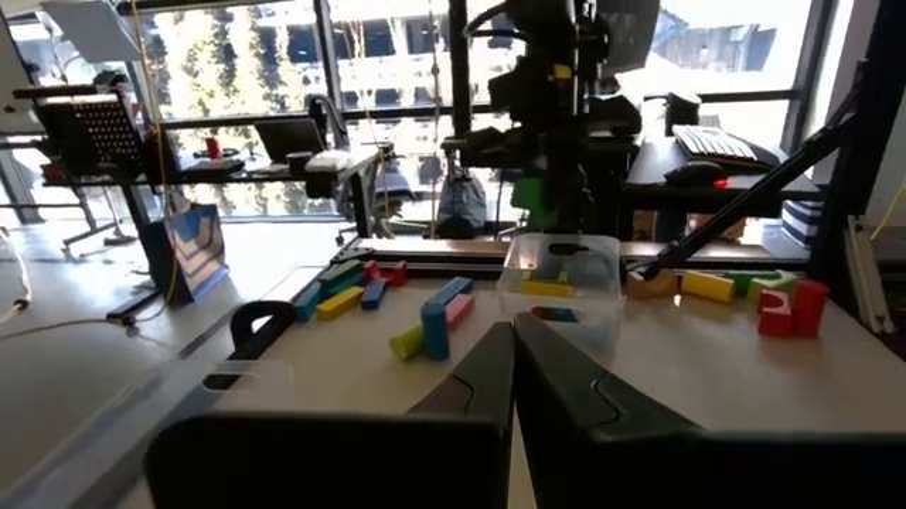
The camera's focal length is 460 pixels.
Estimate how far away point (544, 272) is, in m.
0.662
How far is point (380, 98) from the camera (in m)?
3.253
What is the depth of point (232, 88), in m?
3.306
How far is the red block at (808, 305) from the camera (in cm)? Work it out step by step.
Real size ≈ 6.4 cm
Endpoints: (801, 335), (814, 281)
Size in pixels = √((814 - 801)² + (335 - 281)²) = 56 px
Distance from the camera = focal length · real size / size in pixels = 460 · 6.4 / 56 = 52.6 cm
